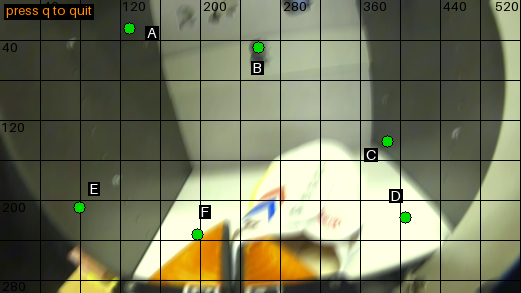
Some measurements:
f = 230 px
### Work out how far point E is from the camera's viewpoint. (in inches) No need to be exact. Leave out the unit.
6

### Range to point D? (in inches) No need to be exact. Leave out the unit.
9

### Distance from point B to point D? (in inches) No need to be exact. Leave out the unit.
14

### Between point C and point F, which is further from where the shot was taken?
point C

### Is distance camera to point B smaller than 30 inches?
yes

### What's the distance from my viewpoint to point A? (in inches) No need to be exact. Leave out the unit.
10

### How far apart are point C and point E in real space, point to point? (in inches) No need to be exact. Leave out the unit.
17

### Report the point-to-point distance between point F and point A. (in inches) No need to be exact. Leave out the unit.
13

